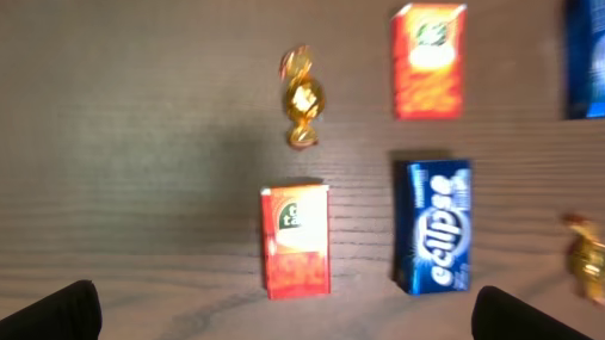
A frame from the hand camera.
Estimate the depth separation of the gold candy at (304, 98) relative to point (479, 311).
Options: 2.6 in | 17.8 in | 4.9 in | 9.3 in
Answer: 4.9 in
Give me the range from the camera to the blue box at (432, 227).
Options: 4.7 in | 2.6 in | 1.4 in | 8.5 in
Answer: 8.5 in
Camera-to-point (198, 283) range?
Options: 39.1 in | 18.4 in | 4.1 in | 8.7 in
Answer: 8.7 in
